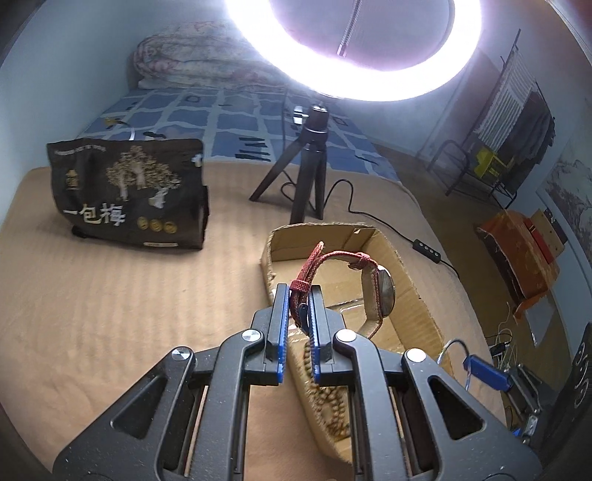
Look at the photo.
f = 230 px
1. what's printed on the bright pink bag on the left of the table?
that bag is black, not pink; it has a tree and chinese characters on it
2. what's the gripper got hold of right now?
it's holding a watch with a reddish strap.
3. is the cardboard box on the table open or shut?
the cardboard box is open at the top.
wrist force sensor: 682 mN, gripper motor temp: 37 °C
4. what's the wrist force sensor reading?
682 mN
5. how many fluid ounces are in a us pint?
there are 16 us fluid ounces in a us pint.
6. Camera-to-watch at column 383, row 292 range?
The depth of the watch at column 383, row 292 is 12.0 centimetres.
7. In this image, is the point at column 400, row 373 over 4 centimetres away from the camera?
Yes.
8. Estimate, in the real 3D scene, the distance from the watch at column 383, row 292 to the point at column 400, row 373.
The distance separating the watch at column 383, row 292 and the point at column 400, row 373 is roughly 6.0 centimetres.
